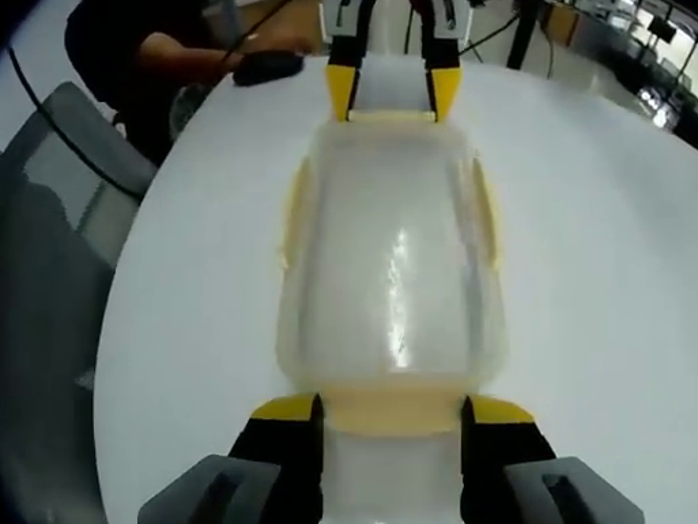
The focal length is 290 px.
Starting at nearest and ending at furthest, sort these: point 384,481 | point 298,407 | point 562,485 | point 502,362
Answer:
point 562,485 → point 298,407 → point 384,481 → point 502,362

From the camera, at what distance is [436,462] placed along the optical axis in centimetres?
11.9

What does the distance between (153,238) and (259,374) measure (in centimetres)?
15.5

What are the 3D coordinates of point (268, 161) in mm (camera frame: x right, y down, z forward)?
(-70, -86, 230)

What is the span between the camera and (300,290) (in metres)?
0.170

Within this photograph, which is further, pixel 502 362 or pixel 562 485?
pixel 502 362

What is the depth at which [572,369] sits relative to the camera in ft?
0.422

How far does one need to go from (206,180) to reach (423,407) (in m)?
0.243

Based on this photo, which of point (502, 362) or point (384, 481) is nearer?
point (384, 481)

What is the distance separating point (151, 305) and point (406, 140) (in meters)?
0.232

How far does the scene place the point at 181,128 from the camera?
511mm

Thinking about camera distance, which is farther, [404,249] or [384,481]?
[404,249]

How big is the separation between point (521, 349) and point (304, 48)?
0.545 m

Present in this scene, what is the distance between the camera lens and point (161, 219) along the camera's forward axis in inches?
8.48

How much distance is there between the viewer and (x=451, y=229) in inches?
6.80

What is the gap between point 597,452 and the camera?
9.8cm

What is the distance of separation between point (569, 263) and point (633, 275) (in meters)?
0.076

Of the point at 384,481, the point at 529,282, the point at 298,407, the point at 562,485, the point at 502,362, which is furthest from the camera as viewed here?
the point at 529,282

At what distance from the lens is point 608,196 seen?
189 millimetres

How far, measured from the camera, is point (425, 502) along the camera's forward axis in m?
0.108

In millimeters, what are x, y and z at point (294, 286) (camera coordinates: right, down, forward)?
(-33, 15, 172)

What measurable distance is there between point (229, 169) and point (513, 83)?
364mm

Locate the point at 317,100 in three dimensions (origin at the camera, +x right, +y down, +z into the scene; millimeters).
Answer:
(-39, -173, 274)
